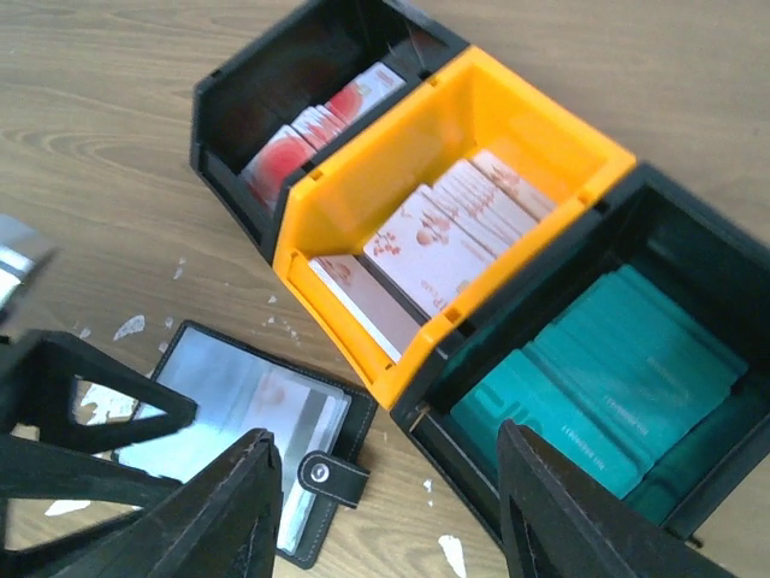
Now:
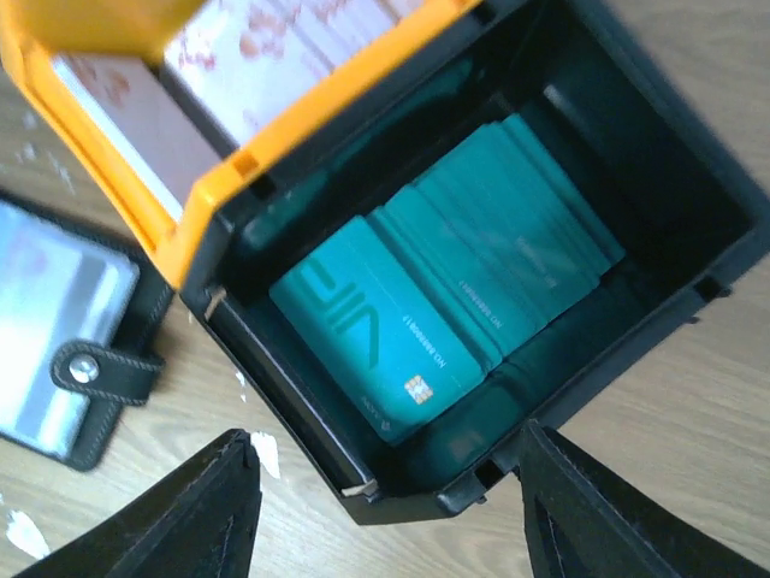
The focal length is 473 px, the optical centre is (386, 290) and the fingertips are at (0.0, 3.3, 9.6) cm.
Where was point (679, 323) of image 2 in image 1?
out of view
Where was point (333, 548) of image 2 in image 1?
out of view
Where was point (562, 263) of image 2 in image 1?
[692, 377]
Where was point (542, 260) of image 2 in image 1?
[673, 376]
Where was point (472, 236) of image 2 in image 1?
[610, 360]
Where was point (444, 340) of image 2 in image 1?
[600, 445]
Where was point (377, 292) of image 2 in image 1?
[538, 408]
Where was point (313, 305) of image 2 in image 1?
[486, 420]
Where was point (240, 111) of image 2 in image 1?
[419, 281]
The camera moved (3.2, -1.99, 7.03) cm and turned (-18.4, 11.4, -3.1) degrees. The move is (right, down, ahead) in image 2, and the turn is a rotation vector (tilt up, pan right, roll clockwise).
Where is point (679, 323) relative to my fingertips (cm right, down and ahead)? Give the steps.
In image 1: out of view, so can't triangulate
Estimated depth: about 14.7 cm
Right of the camera = (x - centre x) * depth / focal length = (679 - 386) * 14.7 / 473 = 9.1 cm
Down from the camera = (y - centre y) * depth / focal length = (323 - 290) * 14.7 / 473 = 1.0 cm
From the fingertips = (right, down, depth) - fingertips = (9.1, 1.0, 14.7) - (0.0, 3.3, 9.6) = (9.1, -2.3, 5.1) cm
Would the fingertips close on that exact spot? no
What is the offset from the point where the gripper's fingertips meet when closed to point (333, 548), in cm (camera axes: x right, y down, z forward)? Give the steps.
In image 1: out of view, so can't triangulate
Estimated depth: about 21.7 cm
Right of the camera = (x - centre x) * depth / focal length = (333 - 386) * 21.7 / 473 = -2.4 cm
Down from the camera = (y - centre y) * depth / focal length = (548 - 290) * 21.7 / 473 = 11.8 cm
From the fingertips = (right, down, depth) - fingertips = (-2.4, 11.8, 21.7) - (0.0, 3.3, 9.6) = (-2.4, 8.5, 12.1) cm
Would the fingertips close on that exact spot? no
